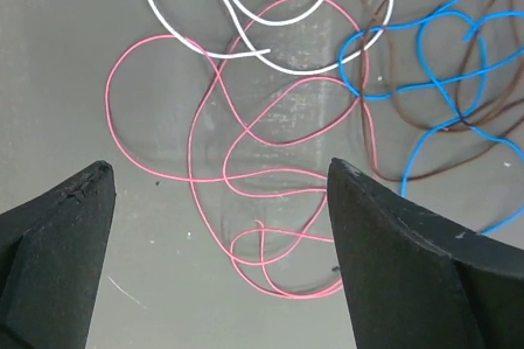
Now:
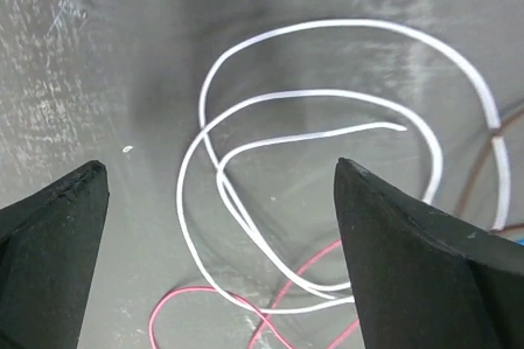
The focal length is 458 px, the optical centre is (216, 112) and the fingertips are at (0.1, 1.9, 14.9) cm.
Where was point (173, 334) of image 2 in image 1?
[127, 102]
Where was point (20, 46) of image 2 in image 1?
out of view
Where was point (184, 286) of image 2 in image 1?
[144, 38]
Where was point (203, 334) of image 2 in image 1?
[155, 101]
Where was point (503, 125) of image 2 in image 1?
out of view
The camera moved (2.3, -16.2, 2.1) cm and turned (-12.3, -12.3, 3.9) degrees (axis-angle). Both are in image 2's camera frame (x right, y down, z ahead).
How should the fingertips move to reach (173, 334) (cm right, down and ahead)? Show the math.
In image 1: (127, 102)
Lens distortion: small
With the camera's turn undone = (127, 102) rotated by (12.3, 12.3, -3.9) degrees = (222, 5)
Parallax in y = 5 − 334 = -329 px
Pixels from centre = 5 − 112 = -107 px
Depth = (focal length × move down − pixels from centre × move ahead) ÷ parallax = (458 × (-16.2) − (-107) × 2.1) ÷ (-329) = (-7419.6 − (-224.7)) ÷ (-329) = -7194.9 ÷ (-329) = 21.9 cm
Right of the camera = (x − centre x) × depth ÷ focal length = (173 − 216) × 21.9 ÷ 458 = -2.1 cm
Down from the camera = (y − centre y) × depth ÷ focal length = (334 − 112) × 21.9 ÷ 458 = 10.6 cm
Offset = (right, down, depth) − fingertips = (-2.1, 10.6, 21.9) − (0.1, 1.9, 14.9) = (-2.2, 8.7, 7.0) cm
Between the fingers? no
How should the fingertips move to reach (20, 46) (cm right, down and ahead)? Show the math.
In image 1: out of view, so can't triangulate
Depth ≈ 15.4 cm
Right of the camera = (x − centre x) × depth ÷ focal length = (20 − 216) × 15.4 ÷ 458 = -6.6 cm
Down from the camera = (y − centre y) × depth ÷ focal length = (46 − 112) × 15.4 ÷ 458 = -2.2 cm
Offset = (right, down, depth) − fingertips = (-6.6, -2.2, 15.4) − (0.1, 1.9, 14.9) = (-6.7, -4.1, 0.5) cm
Between the fingers? no
